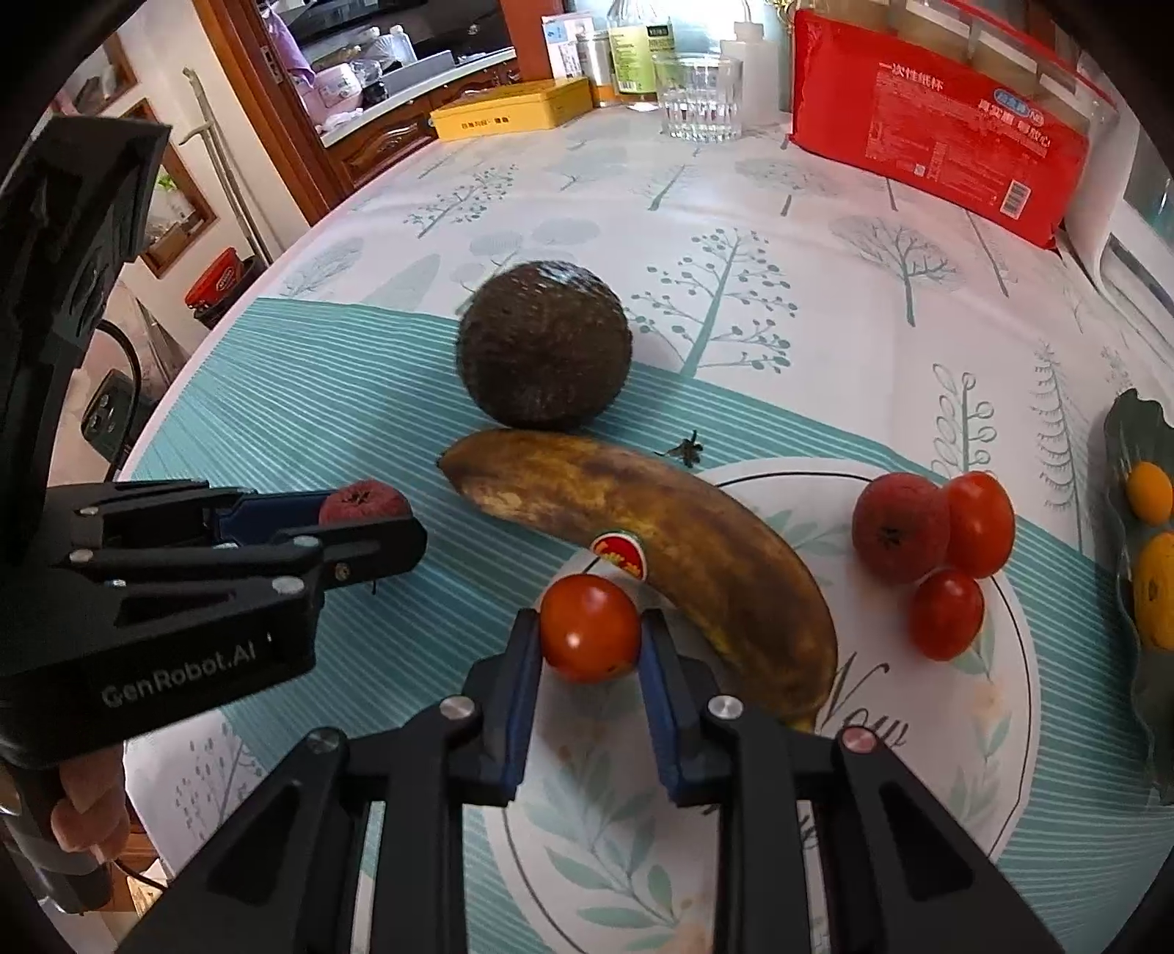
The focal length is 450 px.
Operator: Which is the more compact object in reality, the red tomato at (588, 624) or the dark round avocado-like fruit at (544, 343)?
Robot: red tomato
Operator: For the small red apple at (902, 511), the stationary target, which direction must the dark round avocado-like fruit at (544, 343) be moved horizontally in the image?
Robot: right
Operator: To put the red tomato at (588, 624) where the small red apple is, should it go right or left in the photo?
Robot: right
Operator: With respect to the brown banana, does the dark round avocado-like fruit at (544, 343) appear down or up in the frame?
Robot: up
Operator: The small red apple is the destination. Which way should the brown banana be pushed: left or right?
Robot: right
